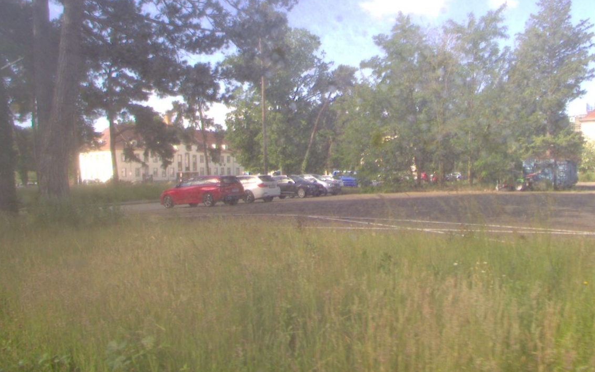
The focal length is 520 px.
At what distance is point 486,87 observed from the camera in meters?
27.0

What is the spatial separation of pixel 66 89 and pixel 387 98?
21034 millimetres

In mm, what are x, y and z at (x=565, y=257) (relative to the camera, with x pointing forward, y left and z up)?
(5528, -2976, -766)

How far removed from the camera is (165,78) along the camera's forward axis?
2061 centimetres

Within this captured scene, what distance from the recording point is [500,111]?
26609 millimetres

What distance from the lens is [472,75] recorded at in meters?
27.9

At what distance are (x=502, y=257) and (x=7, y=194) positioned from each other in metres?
13.6

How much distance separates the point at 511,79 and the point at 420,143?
6.41m

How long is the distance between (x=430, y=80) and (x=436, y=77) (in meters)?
4.45

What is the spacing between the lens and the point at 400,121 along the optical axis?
1168 inches

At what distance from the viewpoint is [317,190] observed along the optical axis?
31011 mm

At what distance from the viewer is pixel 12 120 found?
14.7 meters

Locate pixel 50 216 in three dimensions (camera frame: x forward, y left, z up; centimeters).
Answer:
(1149, 523, -62)

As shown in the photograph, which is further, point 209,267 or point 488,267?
point 209,267

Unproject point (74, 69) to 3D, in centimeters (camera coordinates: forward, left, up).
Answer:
(1475, 610, 307)

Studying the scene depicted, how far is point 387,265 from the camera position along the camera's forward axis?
500 cm

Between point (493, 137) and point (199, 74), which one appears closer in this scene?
point (199, 74)

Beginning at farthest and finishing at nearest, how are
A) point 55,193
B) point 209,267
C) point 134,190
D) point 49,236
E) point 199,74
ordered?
point 134,190
point 199,74
point 55,193
point 49,236
point 209,267

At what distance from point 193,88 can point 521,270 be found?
1723cm

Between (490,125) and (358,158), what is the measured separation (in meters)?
7.99

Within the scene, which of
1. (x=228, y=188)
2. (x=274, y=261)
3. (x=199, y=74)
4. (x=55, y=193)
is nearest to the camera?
(x=274, y=261)

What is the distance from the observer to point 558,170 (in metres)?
28.4

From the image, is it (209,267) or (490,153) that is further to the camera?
(490,153)
